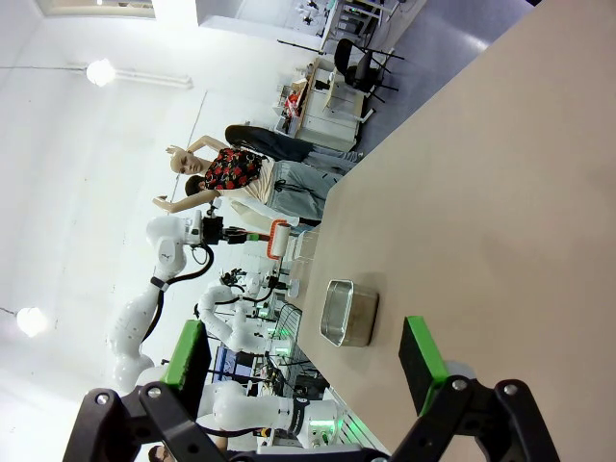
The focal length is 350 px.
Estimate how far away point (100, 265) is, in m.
3.808
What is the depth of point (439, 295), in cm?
44.1
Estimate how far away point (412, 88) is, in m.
2.719
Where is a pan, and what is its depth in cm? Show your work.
Position in the image: (348, 312)
Edges: (343, 346), (355, 284)
Size in the image = √((355 − 343)² + (346 − 284)²) = 63 px
Real size ≈ 11.5 cm
Depth = focal length × real size ÷ size in the image = 350 × 11.5 ÷ 63 = 63.9 cm
